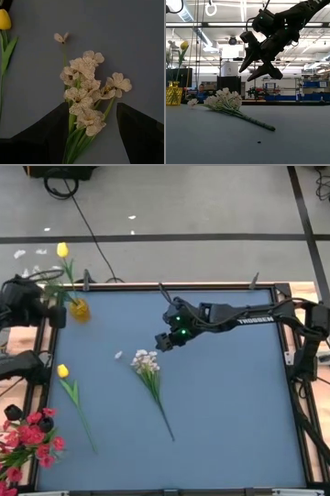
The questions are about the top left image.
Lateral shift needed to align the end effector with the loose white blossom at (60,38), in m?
left: 0.043 m
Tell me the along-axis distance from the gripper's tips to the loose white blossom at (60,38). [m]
about 0.159 m
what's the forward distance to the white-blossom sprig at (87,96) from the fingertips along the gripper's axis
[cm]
about 7.4 cm
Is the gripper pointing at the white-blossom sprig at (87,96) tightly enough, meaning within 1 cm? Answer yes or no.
no
